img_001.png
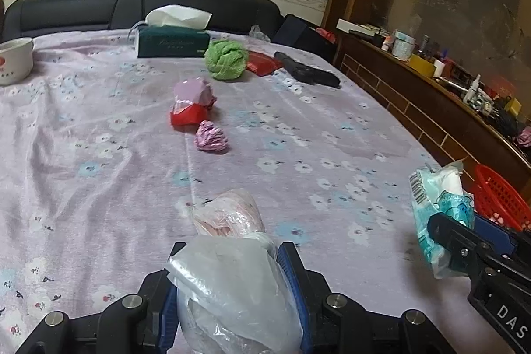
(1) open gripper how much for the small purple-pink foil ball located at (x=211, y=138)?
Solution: 3.1 centimeters
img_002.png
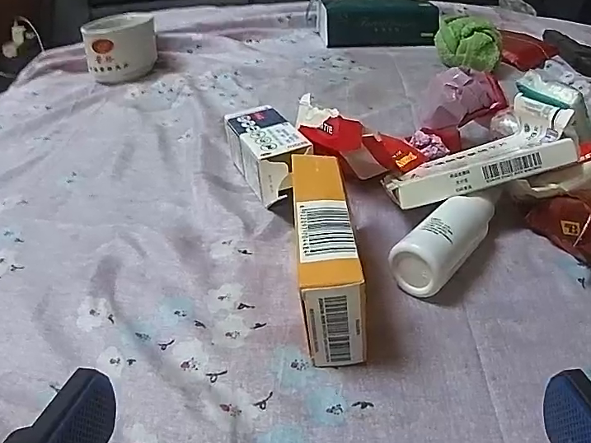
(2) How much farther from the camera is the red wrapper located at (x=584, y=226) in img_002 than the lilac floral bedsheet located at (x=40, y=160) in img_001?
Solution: 3.7 centimeters
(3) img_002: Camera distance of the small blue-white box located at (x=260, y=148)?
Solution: 30.1 centimeters
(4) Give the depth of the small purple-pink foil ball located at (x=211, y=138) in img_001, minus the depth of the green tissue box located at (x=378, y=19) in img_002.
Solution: -33.0 centimeters
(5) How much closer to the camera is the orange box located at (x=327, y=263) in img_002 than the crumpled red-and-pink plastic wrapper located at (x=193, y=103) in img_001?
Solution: 9.0 centimeters
